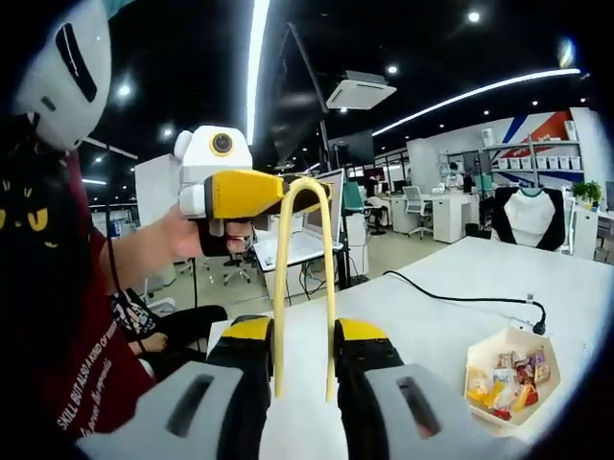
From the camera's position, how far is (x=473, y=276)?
447 millimetres

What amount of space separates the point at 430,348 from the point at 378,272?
7.005ft

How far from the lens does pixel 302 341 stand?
37.8 centimetres

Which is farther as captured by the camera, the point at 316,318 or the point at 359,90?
the point at 359,90

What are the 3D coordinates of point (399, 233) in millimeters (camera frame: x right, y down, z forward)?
(2022, 100, 3957)

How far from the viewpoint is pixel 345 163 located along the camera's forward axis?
5.934 feet

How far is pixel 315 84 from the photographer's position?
1.339 feet

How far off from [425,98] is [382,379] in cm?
451.8

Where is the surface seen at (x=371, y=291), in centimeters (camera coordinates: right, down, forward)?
(19.4, 18.2, 53.9)

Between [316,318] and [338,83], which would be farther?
[338,83]

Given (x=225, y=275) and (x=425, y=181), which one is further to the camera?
(x=425, y=181)

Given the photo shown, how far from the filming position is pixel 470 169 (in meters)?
2.486

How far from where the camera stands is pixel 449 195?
293.1 centimetres

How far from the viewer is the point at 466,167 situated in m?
2.537

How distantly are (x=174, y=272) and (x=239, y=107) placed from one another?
325.8cm

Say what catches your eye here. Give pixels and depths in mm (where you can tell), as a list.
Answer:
- black cable [470, 299]
- white table [432, 327]: 322 mm
- red shirt [77, 373]

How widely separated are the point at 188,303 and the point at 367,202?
3862 millimetres

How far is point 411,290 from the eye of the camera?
49.0cm
